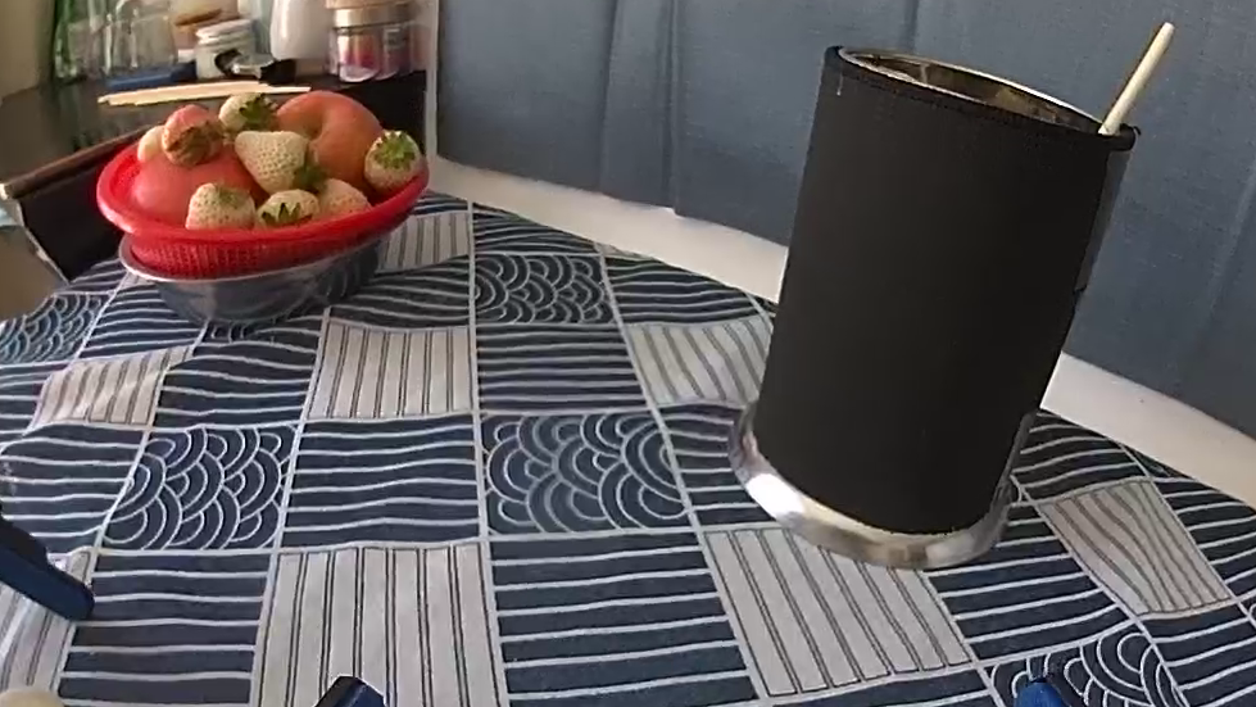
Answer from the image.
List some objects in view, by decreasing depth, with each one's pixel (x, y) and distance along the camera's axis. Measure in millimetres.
1. strawberry: [391, 159], 350 mm
2. red apple: [340, 131], 348 mm
3. strawberry: [336, 198], 330 mm
4. clear bowl: [266, 297], 328 mm
5. strawberry: [254, 110], 317 mm
6. strawberry: [276, 161], 309 mm
7. strawberry: [288, 207], 306 mm
8. red apple: [164, 186], 291 mm
9. strawberry: [190, 136], 291 mm
10. strawberry: [212, 205], 282 mm
11. red plastic basket: [162, 247], 282 mm
12. black cylindrical container: [948, 226], 210 mm

